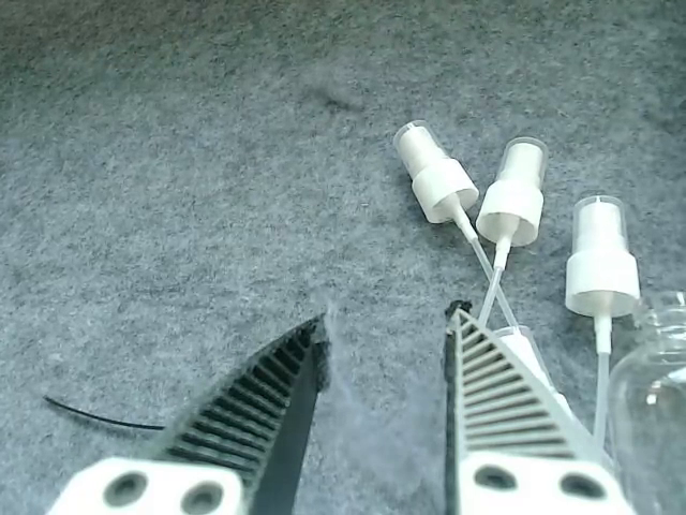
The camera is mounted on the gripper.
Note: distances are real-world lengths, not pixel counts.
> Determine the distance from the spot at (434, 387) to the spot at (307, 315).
Roughly 5.8 cm
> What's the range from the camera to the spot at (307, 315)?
Roughly 19.9 cm
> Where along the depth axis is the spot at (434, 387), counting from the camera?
Roughly 17.5 cm
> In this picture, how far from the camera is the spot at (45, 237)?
Roughly 25.2 cm
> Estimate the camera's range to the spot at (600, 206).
Roughly 18.1 cm
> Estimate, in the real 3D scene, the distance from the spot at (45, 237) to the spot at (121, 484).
Roughly 21.8 cm
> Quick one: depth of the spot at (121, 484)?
Roughly 7.5 cm
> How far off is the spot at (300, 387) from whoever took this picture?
Roughly 11.2 cm
